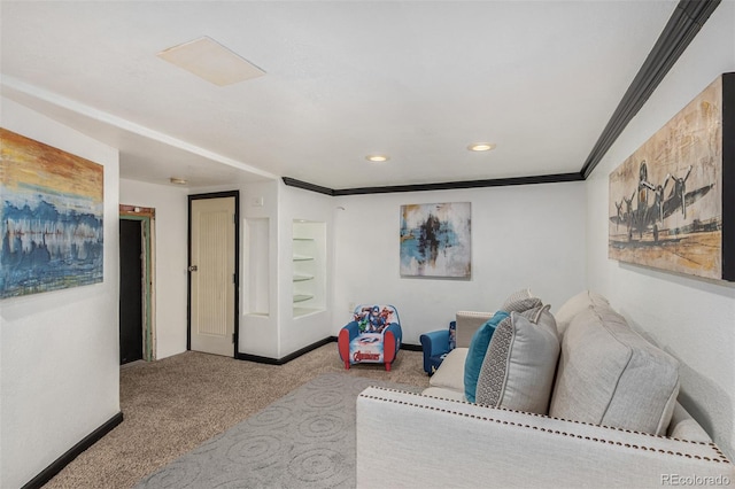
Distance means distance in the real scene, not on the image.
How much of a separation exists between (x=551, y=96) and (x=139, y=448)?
341cm

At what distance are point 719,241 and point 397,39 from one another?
1.25 m

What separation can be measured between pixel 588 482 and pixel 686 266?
796mm

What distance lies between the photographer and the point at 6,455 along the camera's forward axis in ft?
6.44

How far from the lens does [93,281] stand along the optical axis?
265 cm

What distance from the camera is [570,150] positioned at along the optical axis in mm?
3236

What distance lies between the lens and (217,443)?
2627 millimetres

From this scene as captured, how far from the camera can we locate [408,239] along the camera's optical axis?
5020 millimetres

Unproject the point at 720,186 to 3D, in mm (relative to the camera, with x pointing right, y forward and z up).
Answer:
(996, 1067, 164)

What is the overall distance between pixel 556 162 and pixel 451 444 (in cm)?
320

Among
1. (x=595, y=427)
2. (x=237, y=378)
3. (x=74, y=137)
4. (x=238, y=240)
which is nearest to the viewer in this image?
(x=595, y=427)

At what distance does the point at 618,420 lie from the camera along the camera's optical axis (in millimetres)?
1203

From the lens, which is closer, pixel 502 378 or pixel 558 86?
pixel 502 378

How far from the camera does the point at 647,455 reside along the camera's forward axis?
1.06 metres

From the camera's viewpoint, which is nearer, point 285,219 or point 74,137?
point 74,137

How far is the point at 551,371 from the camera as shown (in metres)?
1.55

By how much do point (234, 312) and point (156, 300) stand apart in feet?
3.10

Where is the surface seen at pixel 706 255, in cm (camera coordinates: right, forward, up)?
(104, 116, -3)

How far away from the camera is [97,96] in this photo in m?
2.05

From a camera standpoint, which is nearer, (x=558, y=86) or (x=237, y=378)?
(x=558, y=86)

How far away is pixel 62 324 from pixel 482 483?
8.49 feet

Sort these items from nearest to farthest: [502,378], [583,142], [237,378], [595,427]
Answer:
[595,427] < [502,378] < [583,142] < [237,378]

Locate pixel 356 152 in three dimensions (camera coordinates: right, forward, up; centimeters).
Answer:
(-9, 326, 80)
